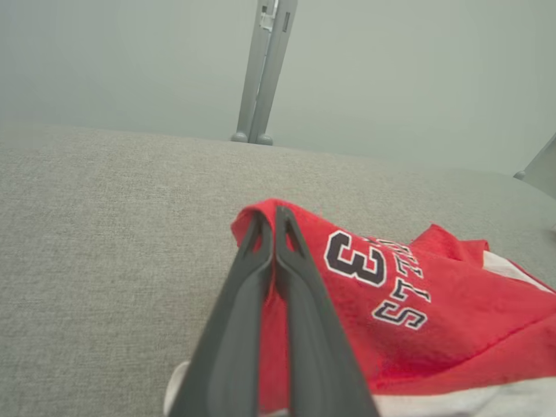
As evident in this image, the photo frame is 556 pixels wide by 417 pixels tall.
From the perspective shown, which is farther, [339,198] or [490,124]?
[490,124]

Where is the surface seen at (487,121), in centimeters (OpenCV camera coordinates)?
(60.7, -25.2, 82.0)

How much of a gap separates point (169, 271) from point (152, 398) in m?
0.07

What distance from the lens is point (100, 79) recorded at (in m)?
0.52

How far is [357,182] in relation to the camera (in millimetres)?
347

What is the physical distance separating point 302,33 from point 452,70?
39.7 cm

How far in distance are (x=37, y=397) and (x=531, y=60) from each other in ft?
3.53

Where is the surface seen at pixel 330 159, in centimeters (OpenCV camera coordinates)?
(7.5, -7.0, 40.0)

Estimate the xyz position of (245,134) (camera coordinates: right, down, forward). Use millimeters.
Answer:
(-78, -181, 674)

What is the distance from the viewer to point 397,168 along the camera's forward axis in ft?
1.39

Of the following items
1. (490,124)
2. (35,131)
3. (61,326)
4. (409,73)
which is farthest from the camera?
(490,124)

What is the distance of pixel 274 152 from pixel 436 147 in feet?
2.20

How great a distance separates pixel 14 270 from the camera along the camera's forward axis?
0.16 m

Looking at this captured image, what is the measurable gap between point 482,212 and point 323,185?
218 mm

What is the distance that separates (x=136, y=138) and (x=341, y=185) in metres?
0.25

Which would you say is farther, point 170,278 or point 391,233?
point 391,233

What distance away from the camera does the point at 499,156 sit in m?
0.93

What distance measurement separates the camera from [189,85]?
1.855ft

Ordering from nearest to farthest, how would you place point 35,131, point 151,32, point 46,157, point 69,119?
point 46,157 → point 35,131 → point 151,32 → point 69,119

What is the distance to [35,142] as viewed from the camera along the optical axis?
26.3 centimetres

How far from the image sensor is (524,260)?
302mm

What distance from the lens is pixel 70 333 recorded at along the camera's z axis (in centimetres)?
14.3
